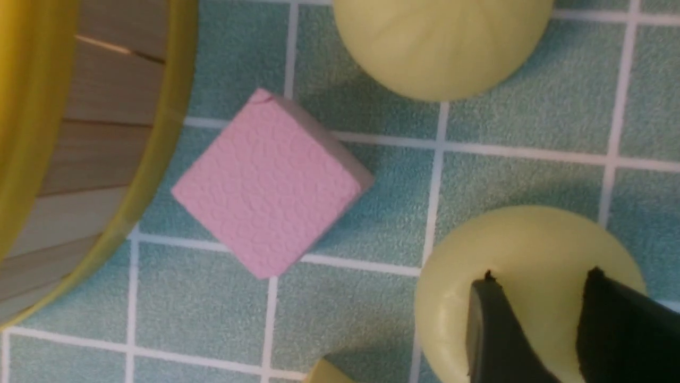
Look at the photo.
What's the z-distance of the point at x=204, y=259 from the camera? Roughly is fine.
Estimated at 16 cm.
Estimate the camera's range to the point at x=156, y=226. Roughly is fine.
Approximately 17 cm.
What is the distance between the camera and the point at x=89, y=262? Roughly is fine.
Maybe 16 cm.
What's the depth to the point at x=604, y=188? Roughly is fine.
The camera is 14 cm from the point at x=604, y=188.
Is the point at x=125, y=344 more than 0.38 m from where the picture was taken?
no
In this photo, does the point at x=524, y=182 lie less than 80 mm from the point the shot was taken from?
no
